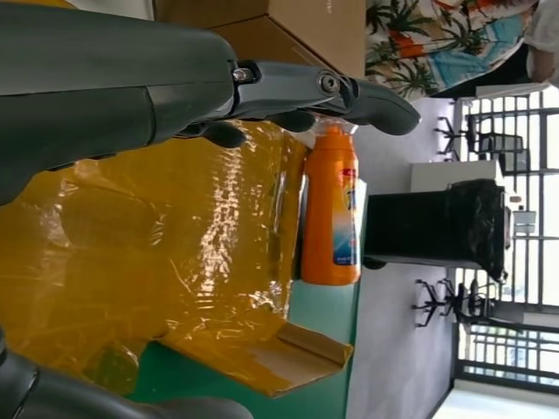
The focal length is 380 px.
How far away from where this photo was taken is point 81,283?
0.228m

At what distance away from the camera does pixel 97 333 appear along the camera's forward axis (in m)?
0.237

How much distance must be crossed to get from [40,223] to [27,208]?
0.010 m

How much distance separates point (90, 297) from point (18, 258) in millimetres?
48

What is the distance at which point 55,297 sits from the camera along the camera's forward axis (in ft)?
0.709

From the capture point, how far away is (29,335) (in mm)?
205

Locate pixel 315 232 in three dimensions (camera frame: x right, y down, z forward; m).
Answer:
(0.046, 0.029, 0.475)

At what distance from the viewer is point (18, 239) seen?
200mm

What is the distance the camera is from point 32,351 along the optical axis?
8.16 inches

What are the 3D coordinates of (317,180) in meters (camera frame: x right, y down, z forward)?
(0.049, -0.037, 0.475)

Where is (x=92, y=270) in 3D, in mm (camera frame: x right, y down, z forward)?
(-114, 37, 234)

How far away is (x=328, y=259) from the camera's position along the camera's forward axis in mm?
478

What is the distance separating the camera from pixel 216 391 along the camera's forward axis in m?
0.340

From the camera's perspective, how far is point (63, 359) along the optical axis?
0.725 ft
